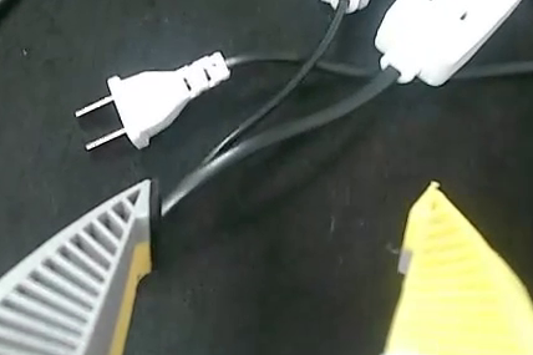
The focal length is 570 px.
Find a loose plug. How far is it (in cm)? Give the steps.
Position in the image: (156, 99)
Opposite edges: (147, 72), (161, 131)
Size in pixels = sqrt((161 - 147)^2 + (131 - 72)^2) = 61 px
Physical size ≈ 2.0 cm
Distance from the camera = focal length * physical size / size in pixels = 570 * 2.0 / 61 = 18.7 cm
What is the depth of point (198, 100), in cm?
19.4
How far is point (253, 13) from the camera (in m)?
0.207
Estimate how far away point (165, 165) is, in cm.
18.6
